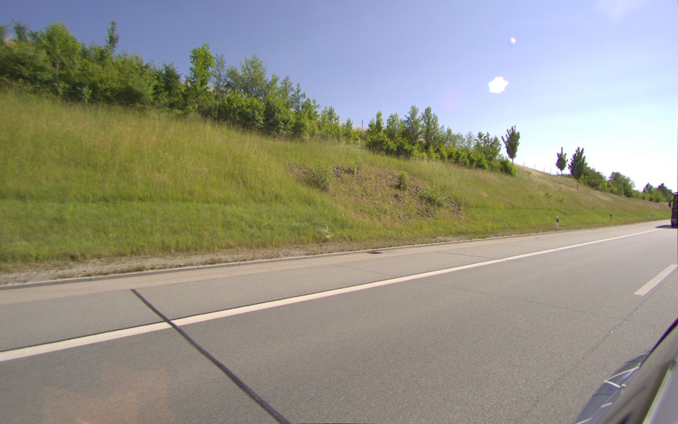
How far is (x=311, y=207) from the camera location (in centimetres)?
1570

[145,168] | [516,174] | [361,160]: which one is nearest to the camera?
[145,168]

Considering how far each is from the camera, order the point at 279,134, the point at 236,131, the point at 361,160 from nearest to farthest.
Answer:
1. the point at 236,131
2. the point at 279,134
3. the point at 361,160

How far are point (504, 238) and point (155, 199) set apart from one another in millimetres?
16997

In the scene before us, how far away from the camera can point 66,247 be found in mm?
8404

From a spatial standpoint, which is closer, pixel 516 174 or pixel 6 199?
pixel 6 199

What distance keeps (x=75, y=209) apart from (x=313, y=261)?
6.91 metres

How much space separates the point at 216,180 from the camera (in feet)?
47.2

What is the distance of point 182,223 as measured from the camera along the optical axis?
11150 millimetres

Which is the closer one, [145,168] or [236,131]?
[145,168]

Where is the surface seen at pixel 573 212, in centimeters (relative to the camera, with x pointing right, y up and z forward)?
(2627, -50, 3852)

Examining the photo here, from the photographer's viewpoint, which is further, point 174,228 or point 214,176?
point 214,176

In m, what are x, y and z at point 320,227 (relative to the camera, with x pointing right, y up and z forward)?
(-0.55, -0.74, 14.04)

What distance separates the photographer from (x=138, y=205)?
11142mm

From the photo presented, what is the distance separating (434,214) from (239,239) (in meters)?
13.1

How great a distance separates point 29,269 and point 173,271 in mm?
2793

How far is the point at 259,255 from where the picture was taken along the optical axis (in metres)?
10.3

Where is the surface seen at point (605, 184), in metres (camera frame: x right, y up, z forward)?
(60.70, 4.94, 78.39)

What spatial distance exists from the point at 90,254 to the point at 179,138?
9.31 m

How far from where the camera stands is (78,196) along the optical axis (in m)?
10.5

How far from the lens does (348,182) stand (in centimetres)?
2088

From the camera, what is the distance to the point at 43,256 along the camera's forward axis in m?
7.96

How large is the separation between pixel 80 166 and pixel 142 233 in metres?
4.41
